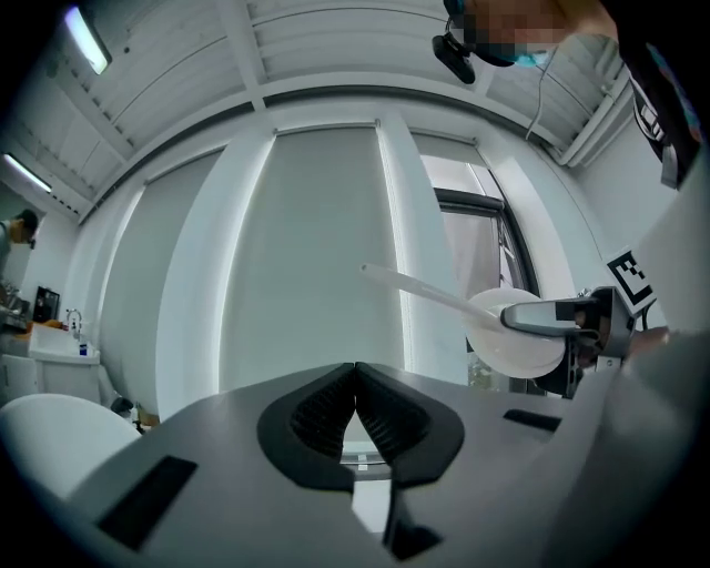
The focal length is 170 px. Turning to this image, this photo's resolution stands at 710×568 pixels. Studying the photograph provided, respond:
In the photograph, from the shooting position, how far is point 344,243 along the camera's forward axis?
2.228 ft

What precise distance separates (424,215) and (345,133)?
0.957 meters

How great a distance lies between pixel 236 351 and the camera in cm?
53.4

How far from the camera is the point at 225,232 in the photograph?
0.650 meters

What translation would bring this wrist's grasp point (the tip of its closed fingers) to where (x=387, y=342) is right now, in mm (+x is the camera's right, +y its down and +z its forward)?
(107, 156, 448)

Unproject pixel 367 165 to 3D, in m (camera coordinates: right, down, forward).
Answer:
(0.073, -0.657, 0.830)

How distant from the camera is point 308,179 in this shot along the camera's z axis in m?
0.804

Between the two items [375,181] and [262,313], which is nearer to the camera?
[262,313]

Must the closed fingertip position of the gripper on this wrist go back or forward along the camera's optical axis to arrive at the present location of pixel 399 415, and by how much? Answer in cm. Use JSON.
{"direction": "back", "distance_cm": 4.6}

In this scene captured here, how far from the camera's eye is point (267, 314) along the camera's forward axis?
1.911ft

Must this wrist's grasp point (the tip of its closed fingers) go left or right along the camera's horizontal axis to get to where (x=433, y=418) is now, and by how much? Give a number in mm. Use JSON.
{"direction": "right", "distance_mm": 20}

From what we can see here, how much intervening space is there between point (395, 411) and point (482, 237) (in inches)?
49.56

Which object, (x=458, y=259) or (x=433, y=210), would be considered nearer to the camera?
(x=433, y=210)

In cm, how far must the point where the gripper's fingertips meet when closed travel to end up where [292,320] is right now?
52.6

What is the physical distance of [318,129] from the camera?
968mm

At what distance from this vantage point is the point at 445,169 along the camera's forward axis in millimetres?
975

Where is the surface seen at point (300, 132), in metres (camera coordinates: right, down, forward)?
(-0.408, -1.122, 0.971)

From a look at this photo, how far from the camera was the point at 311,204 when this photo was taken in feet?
2.454

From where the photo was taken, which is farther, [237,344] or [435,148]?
[435,148]

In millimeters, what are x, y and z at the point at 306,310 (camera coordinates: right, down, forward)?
(-173, 100, 586)

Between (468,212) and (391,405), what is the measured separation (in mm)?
1239

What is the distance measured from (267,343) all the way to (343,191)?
75.6 centimetres

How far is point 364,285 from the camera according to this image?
24.50 inches

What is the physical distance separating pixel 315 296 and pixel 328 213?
1.281 feet

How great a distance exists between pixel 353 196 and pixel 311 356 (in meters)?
0.721
